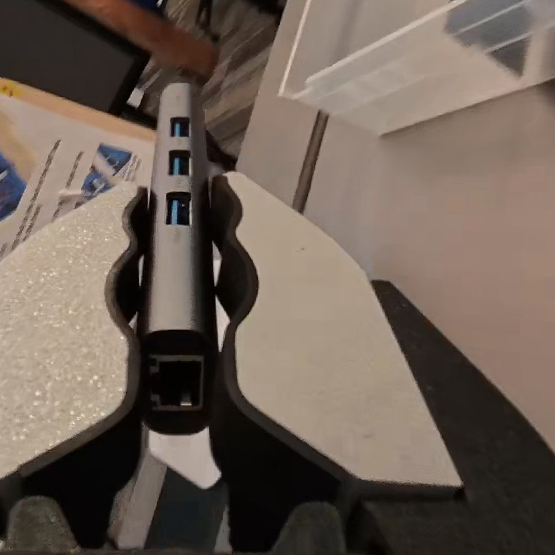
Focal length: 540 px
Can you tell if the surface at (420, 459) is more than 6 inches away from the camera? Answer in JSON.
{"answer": false}
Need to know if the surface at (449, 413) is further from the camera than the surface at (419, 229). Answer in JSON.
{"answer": false}
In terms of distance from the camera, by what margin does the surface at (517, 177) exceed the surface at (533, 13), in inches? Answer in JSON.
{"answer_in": 2.4}
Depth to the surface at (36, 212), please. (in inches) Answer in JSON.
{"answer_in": 17.0}
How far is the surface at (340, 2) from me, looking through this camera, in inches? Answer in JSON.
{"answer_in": 18.4}
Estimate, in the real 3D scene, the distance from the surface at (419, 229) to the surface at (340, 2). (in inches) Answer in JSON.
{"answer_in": 8.6}
